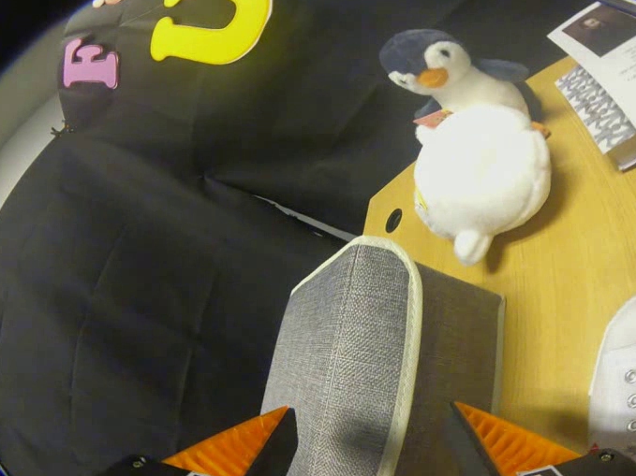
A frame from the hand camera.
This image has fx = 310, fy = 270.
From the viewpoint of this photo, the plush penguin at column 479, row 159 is 0.286 m away.
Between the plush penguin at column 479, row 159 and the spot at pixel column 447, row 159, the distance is 0.035 m.
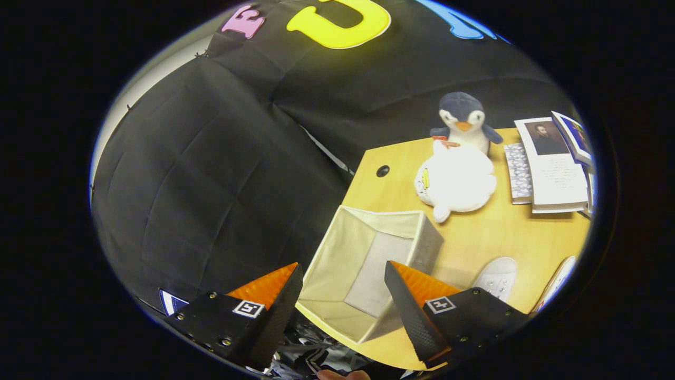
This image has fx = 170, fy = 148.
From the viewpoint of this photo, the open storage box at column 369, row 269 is 0.438 m away.
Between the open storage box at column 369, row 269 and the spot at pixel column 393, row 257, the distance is 0.082 m.
